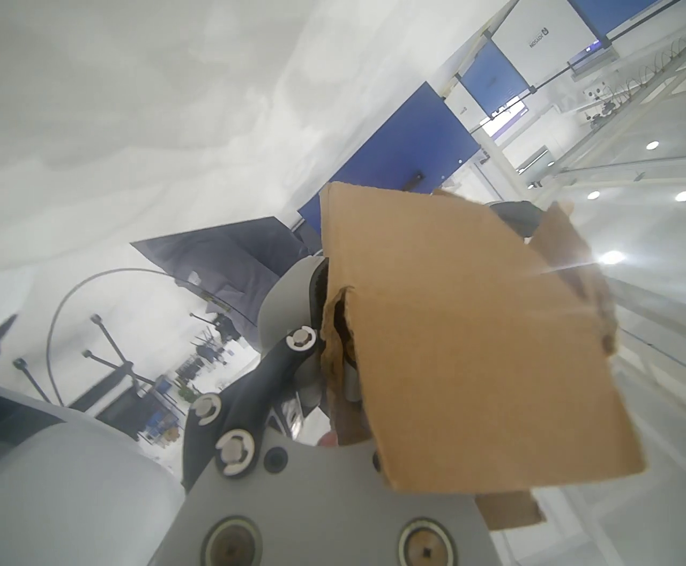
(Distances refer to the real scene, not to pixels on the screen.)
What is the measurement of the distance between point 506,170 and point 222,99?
25.379ft

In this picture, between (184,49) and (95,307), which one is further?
(95,307)

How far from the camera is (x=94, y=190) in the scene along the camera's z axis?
111mm

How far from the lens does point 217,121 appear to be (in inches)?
5.62

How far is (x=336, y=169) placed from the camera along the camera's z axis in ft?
1.78

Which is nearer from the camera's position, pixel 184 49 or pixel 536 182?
pixel 184 49

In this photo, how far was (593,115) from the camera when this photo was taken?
5.04 meters

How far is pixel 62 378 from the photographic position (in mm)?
1747

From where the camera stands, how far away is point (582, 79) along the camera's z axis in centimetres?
430.8

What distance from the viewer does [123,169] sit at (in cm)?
11.6

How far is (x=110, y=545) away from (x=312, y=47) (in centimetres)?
47.2

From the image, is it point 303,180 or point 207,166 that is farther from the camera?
point 303,180

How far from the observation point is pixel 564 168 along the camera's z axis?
6.00m

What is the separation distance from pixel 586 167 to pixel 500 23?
4.30m

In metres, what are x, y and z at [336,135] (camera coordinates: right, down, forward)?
(0.004, -0.198, 0.342)

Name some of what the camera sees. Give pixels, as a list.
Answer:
- carton (471, 343)

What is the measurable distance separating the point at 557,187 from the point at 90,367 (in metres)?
9.21

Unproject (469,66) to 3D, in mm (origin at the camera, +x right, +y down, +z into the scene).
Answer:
(2492, -3979, 4439)
